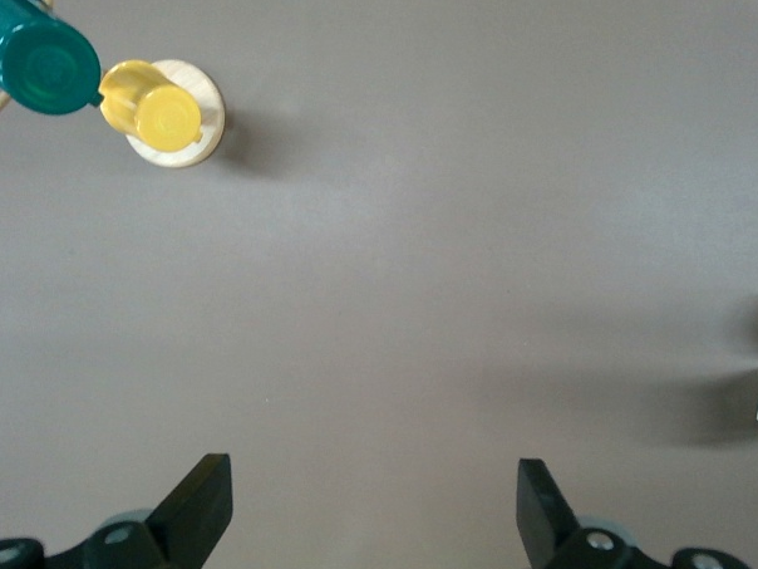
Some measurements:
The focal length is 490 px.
Q: The green cap — left of the gripper or not? Write 1 for yes and 0 for no.
A: 1
Q: how far is the green cap off the gripper line vertically in the hand cam
Answer in cm.
A: Up by 21.3 cm
Q: Please tell me the depth of the green cap as seen from the camera. Answer in cm.
A: 34.0 cm
